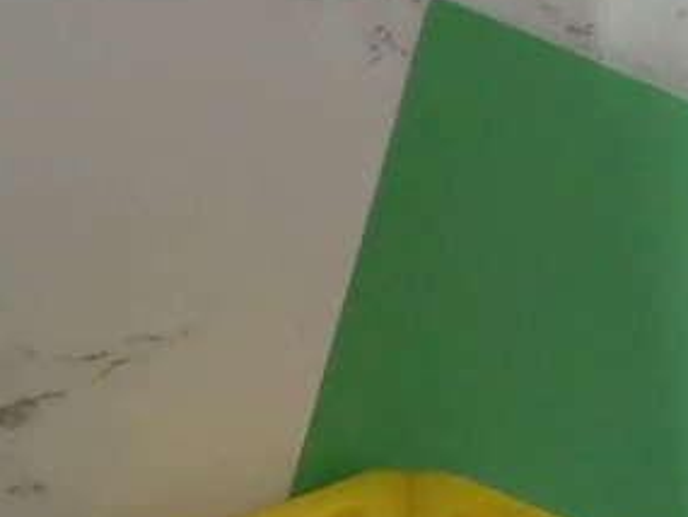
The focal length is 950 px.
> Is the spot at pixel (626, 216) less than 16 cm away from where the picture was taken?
Yes
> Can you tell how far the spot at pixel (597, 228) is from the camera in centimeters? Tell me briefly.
Close to 9.8 cm.
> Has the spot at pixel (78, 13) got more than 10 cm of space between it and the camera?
No
